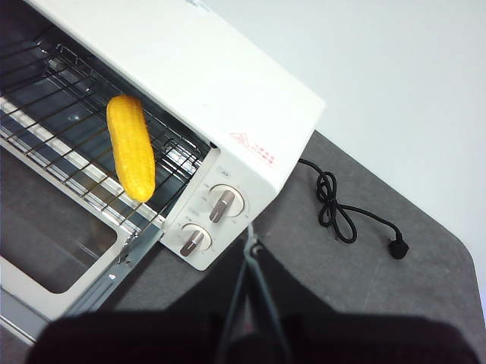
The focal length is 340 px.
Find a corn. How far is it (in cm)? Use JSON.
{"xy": [127, 127], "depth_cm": 36.3}
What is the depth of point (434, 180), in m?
0.80
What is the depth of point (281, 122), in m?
0.36
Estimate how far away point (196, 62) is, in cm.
35.0
